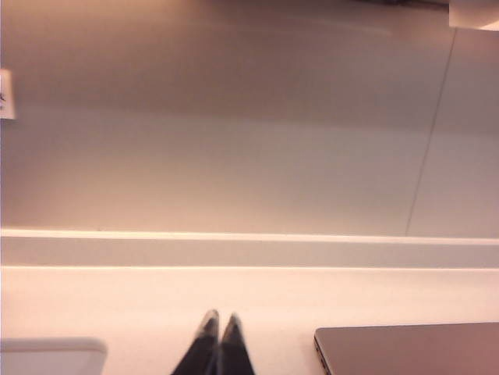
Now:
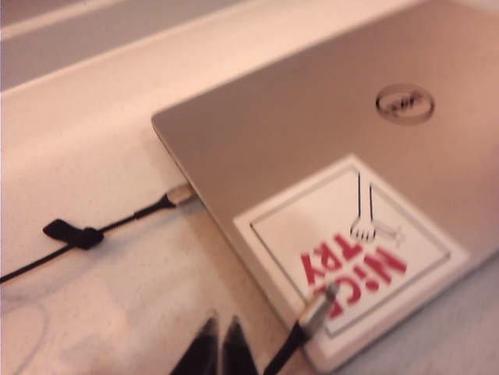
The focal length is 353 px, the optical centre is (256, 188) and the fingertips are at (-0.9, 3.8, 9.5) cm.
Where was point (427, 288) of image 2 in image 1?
out of view
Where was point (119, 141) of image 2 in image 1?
[284, 335]
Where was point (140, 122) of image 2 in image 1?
[300, 327]
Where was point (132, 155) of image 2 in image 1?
[292, 350]
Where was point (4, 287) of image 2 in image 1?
out of view
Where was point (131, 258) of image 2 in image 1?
out of view
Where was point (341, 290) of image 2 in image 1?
out of view
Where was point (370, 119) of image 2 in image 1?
out of view
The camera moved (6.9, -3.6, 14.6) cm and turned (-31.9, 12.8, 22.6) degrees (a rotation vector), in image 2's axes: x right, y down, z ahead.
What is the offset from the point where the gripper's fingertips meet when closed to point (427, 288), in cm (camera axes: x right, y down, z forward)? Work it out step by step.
In image 1: out of view, so can't triangulate
Depth by eye ≈ 17.2 cm
Right of the camera = (x - centre x) × depth / focal length = (427 - 256) × 17.2 / 353 = 8.3 cm
Down from the camera = (y - centre y) × depth / focal length = (288 - 188) × 17.2 / 353 = 4.9 cm
From the fingertips = (right, down, depth) - fingertips = (8.3, 4.9, 17.2) - (-0.9, 3.8, 9.5) = (9.2, 1.1, 7.7) cm
Between the fingers? no
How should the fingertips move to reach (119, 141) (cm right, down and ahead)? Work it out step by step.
In image 1: (284, 335)
Lens distortion: small
With the camera's turn undone = (284, 335) rotated by (31.9, -12.8, -22.6) degrees = (219, 129)
Disparity in x = 219 - 119 = 100 px
Pixels from centre = 219 - 256 = -37 px
Depth = (focal length × move right - pixels from centre × move ahead) / disparity = (353 × 6.9 - (-37) × 14.6) / 100 = (2435.7 - (-540.2)) / 100 = 2975.9 / 100 = 29.8 cm
Right of the camera = (x - centre x) × depth / focal length = (119 - 256) × 29.8 / 353 = -11.6 cm
Down from the camera = (y - centre y) × depth / focal length = (141 - 188) × 29.8 / 353 = -4.0 cm
From the fingertips = (right, down, depth) - fingertips = (-11.6, -4.0, 29.8) - (-0.9, 3.8, 9.5) = (-10.7, -7.8, 20.3) cm
Between the fingers? no
